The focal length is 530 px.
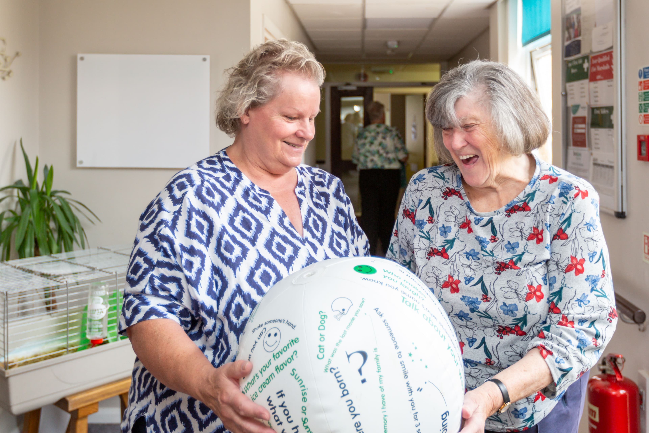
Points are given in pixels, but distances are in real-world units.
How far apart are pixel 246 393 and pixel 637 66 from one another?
2.14 metres

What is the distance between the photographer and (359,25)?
20.9ft

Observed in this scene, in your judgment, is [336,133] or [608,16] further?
[336,133]

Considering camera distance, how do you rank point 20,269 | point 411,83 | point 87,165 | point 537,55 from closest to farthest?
point 20,269
point 87,165
point 537,55
point 411,83

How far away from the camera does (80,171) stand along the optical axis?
149 inches

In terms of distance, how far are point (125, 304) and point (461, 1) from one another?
5.07 m

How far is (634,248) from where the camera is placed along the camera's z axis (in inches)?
89.4

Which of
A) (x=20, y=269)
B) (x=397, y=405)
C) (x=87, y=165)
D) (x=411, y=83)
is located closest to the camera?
(x=397, y=405)

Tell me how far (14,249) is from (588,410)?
320 centimetres

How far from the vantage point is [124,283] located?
7.96ft

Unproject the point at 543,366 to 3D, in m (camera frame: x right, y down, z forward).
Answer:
(0.47, 0.32, 1.14)

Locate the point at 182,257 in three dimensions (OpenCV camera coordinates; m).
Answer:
(-0.29, 0.08, 1.07)

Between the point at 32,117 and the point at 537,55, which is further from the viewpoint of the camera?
the point at 537,55

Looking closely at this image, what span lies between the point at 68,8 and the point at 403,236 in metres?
3.27

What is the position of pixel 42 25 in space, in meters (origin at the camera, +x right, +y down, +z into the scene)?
(-1.92, -1.30, 3.63)

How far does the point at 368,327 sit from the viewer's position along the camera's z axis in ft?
2.65

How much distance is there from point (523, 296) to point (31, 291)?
196cm

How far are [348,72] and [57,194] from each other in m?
8.08

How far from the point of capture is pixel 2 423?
247 cm

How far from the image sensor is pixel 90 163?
147 inches

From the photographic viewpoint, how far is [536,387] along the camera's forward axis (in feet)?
3.77

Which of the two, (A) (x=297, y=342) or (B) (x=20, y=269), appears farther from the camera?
(B) (x=20, y=269)

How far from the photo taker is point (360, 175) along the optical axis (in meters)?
6.67
